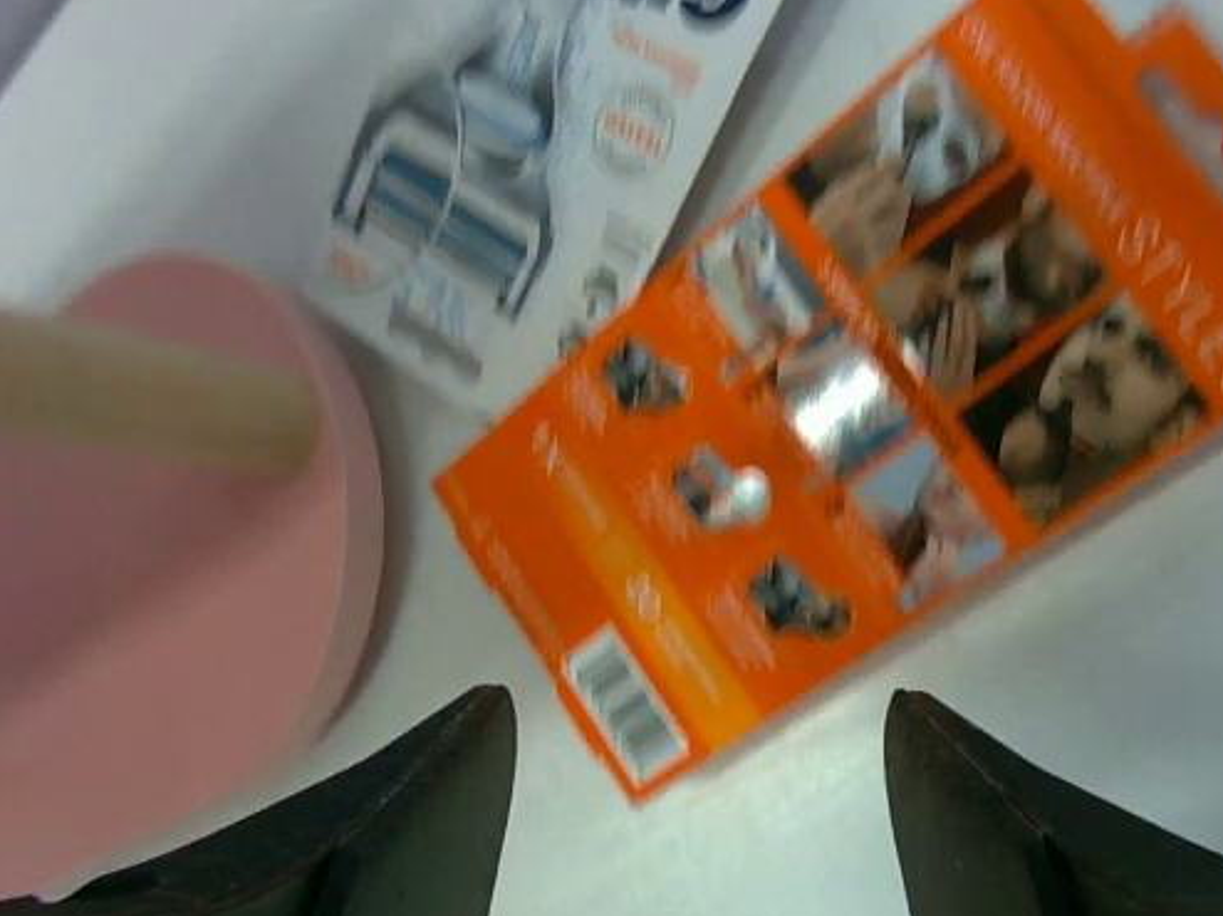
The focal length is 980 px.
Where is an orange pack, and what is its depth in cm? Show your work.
Location: (1055, 253)
Edge pixels: (756, 194), (1025, 552)
Size in the image = √((1025 − 756)² + (552 − 194)²) = 448 px
True size ≈ 9.7 cm
Depth = focal length × true size ÷ size in the image = 980 × 9.7 ÷ 448 = 21.2 cm
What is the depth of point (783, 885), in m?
0.247
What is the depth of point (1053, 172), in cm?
19.3
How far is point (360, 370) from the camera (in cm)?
30.4
